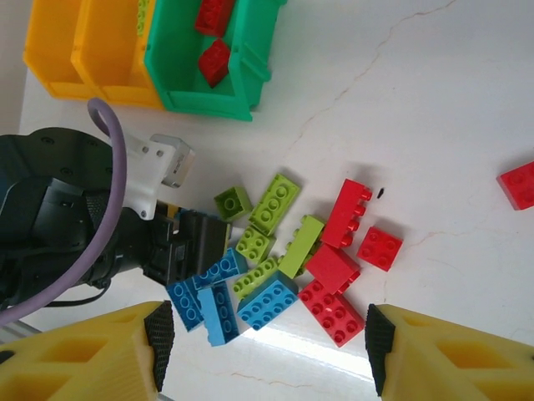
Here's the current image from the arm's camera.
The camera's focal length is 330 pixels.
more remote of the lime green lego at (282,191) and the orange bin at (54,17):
orange bin
